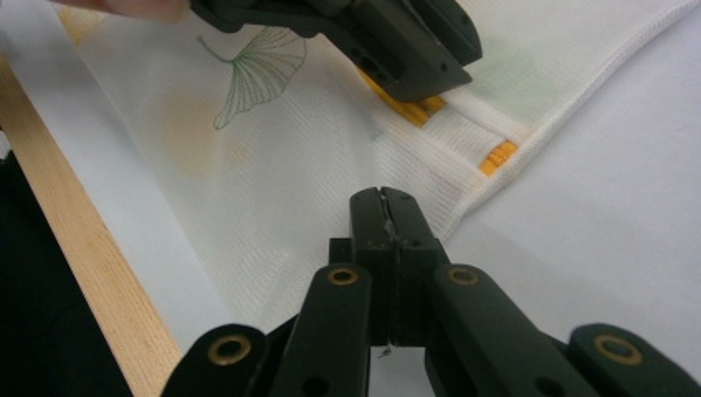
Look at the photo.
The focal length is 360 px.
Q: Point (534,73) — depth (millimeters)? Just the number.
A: 116
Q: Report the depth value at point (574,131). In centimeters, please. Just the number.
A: 11
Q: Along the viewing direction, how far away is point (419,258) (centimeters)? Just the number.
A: 7
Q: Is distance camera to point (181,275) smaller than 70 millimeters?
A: nope
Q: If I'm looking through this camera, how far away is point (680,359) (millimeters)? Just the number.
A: 83
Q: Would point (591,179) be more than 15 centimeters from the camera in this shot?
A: nope
